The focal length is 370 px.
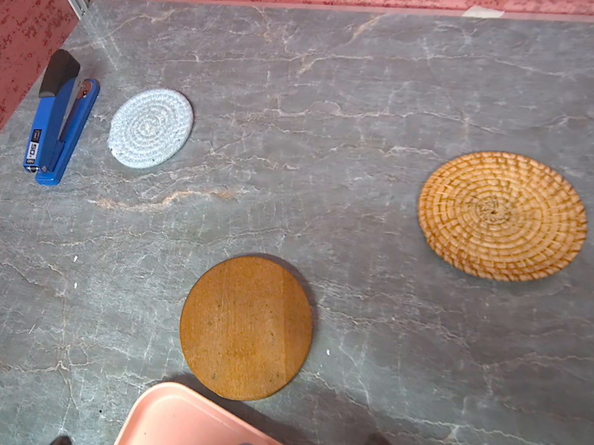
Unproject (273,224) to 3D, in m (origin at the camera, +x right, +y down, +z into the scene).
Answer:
(-0.024, 0.002, 0.344)

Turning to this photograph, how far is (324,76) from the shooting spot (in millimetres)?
420

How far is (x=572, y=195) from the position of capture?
329 millimetres

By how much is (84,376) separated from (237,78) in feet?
1.117

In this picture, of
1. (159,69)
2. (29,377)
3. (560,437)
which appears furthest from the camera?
(159,69)

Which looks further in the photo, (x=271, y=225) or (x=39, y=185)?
(x=39, y=185)

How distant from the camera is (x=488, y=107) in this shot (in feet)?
1.246

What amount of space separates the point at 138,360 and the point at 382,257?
22.1 centimetres

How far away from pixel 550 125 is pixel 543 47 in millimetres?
85

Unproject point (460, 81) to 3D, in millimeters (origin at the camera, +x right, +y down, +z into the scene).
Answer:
(144, -121, 396)

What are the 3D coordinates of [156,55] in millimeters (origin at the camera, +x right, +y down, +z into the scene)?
(-186, -206, 472)

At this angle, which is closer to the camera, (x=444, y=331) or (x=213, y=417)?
(x=213, y=417)

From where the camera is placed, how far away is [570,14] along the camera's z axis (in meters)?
0.438

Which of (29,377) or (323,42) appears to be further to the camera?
(323,42)

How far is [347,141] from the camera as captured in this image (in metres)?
0.378

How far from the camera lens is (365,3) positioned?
484mm

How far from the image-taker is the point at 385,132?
37.8 centimetres

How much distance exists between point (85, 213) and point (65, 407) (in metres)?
0.189

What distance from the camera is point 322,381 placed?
280 mm

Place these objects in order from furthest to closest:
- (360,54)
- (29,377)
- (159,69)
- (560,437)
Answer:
(159,69) → (360,54) → (29,377) → (560,437)

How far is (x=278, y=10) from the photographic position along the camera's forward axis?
477 millimetres

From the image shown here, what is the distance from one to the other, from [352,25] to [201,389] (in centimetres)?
39.2
